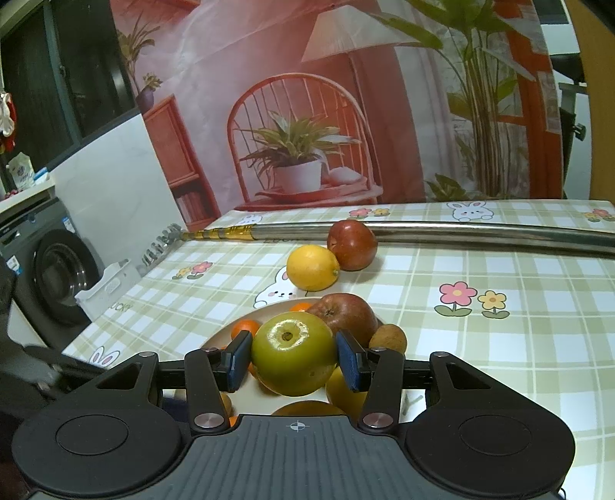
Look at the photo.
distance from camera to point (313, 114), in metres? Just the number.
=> 0.645
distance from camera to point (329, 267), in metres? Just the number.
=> 0.317
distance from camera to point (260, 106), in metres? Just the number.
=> 0.677
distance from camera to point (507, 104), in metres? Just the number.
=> 0.429
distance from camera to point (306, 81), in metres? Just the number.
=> 0.595
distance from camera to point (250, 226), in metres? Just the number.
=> 0.527
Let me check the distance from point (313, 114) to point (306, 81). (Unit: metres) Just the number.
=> 0.090
